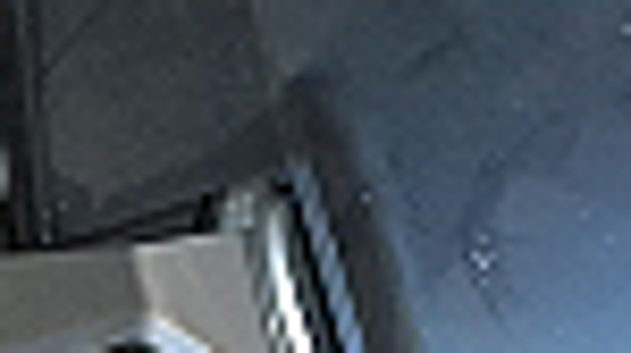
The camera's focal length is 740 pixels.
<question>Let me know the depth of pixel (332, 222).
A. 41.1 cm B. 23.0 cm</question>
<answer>A. 41.1 cm</answer>
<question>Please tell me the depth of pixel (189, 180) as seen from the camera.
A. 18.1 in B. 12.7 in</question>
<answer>A. 18.1 in</answer>
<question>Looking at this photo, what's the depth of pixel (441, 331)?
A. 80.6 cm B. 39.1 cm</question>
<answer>B. 39.1 cm</answer>
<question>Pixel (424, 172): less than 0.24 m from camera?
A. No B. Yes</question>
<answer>A. No</answer>
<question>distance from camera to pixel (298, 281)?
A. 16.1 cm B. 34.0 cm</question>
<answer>B. 34.0 cm</answer>
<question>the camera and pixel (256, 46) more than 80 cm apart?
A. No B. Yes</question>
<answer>A. No</answer>
